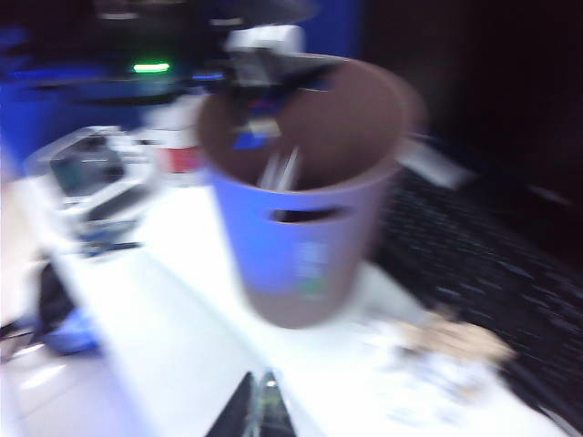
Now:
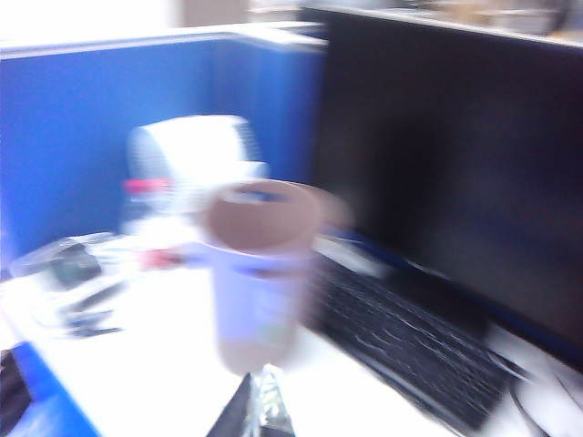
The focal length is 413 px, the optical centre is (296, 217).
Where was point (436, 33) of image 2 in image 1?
out of view
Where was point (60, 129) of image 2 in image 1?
out of view
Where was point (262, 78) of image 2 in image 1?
out of view
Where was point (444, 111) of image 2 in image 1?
out of view
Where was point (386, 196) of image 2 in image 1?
[485, 84]
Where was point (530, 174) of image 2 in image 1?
out of view
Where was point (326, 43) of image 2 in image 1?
out of view
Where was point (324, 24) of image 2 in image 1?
out of view
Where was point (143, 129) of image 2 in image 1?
out of view
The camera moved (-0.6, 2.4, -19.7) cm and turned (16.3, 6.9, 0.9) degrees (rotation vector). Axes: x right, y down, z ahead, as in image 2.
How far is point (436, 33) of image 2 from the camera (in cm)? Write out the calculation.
In image 1: out of view, so can't triangulate
Estimated depth ≈ 52.6 cm
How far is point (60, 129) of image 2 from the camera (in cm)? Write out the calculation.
In image 1: out of view, so can't triangulate
Estimated depth ≈ 81.3 cm
